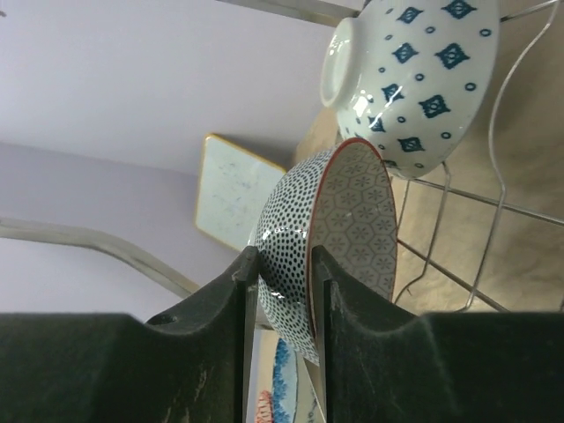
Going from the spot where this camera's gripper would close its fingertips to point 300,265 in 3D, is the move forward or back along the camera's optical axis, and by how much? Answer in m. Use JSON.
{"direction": "back", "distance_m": 0.020}

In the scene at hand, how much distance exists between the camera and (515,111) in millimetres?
202

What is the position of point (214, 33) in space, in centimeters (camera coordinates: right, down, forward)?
(-10.3, -25.8, 48.3)

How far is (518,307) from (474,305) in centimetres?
3.2

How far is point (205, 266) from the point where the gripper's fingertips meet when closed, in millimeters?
818

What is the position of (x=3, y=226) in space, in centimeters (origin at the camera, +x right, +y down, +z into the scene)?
(-21.1, 0.8, 25.3)

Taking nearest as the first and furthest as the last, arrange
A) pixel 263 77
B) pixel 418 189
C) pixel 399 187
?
1. pixel 418 189
2. pixel 399 187
3. pixel 263 77

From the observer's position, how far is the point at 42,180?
0.875 metres

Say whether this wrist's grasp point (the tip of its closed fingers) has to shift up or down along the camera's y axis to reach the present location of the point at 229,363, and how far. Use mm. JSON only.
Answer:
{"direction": "down", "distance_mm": 17}

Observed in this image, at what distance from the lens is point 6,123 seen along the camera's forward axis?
30.67 inches

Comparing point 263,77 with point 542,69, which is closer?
point 542,69

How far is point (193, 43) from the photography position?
507 mm

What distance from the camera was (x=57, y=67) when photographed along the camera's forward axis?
0.589 meters

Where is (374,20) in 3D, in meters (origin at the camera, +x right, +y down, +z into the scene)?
(0.045, -0.101, 0.177)

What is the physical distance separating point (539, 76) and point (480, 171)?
0.061 metres

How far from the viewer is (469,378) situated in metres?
0.031

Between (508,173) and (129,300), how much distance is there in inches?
34.65

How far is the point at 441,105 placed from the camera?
16.5cm

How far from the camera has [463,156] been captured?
0.792 feet

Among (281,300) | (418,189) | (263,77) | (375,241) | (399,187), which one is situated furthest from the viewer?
(263,77)

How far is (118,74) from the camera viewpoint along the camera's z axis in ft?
1.945

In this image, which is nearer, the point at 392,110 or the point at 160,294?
the point at 392,110

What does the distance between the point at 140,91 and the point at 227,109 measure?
161 mm

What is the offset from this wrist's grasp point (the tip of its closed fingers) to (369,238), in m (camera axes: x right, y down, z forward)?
(0.051, -0.002, 0.060)

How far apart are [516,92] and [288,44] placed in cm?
35.8

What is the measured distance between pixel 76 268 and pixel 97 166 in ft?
0.891

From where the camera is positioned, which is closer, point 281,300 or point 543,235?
point 281,300
